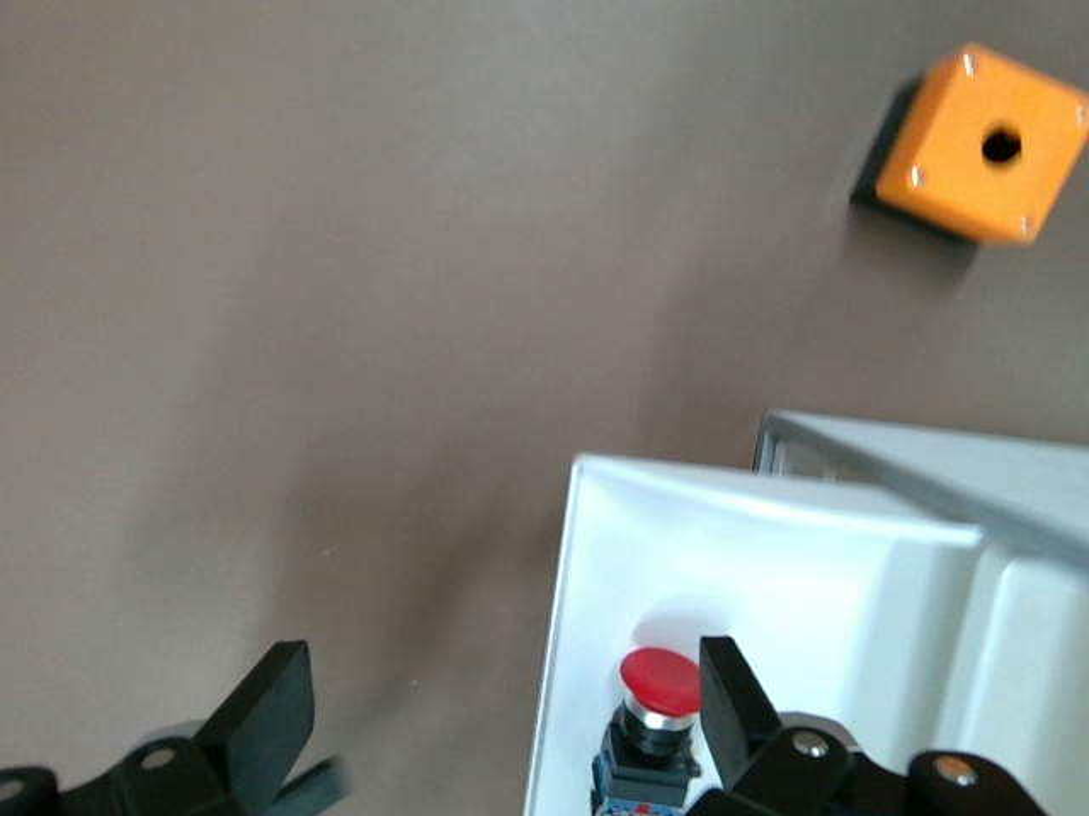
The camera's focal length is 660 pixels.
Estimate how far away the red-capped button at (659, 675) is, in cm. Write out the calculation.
True size ≈ 2.8 cm
Endpoints: (659, 648), (659, 713)
Apparent size = 713 − 648 = 65 px
Depth = focal length × true size / apparent size = 660 × 2.8 / 65 = 28.4 cm
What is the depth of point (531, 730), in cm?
46.1
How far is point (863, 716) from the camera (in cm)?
27.8
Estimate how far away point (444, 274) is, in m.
0.401
